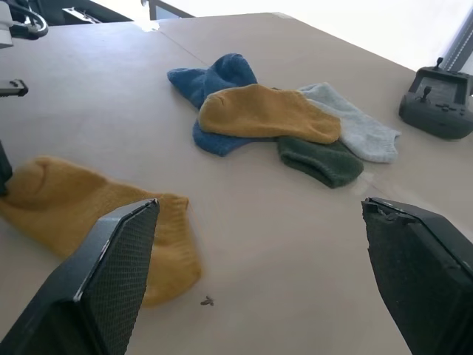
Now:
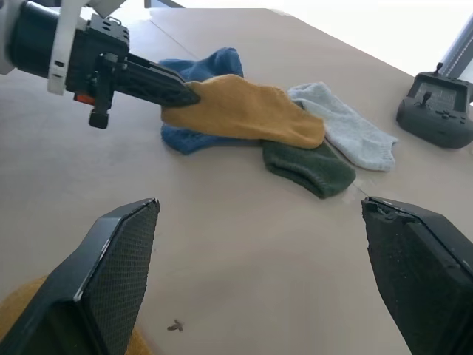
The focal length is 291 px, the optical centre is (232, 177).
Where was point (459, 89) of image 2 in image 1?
[459, 82]
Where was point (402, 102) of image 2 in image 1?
[403, 97]
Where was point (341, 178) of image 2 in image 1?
[350, 170]
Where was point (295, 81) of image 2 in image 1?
[301, 83]
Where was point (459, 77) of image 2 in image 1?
[460, 70]
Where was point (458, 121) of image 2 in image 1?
[458, 113]
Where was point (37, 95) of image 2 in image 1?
[68, 107]
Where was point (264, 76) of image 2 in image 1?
[271, 79]
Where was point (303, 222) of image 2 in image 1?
[315, 211]
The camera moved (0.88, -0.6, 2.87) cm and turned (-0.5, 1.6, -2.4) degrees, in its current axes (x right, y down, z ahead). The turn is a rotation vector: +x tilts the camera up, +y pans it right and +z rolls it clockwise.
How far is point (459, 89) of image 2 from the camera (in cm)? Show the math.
Same point in image 1: (459, 82)
Lens distortion: too large to triangulate
Depth ~ 45.1 cm
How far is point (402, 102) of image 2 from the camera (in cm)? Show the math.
Same point in image 1: (403, 97)
Lens distortion: small
Corrected for the turn = (403, 97) rotated by (0.5, -1.6, 2.4) degrees = (396, 103)
Shift in x = 396 - 402 = -6 px, too small to triangulate
Depth ~ 39.2 cm
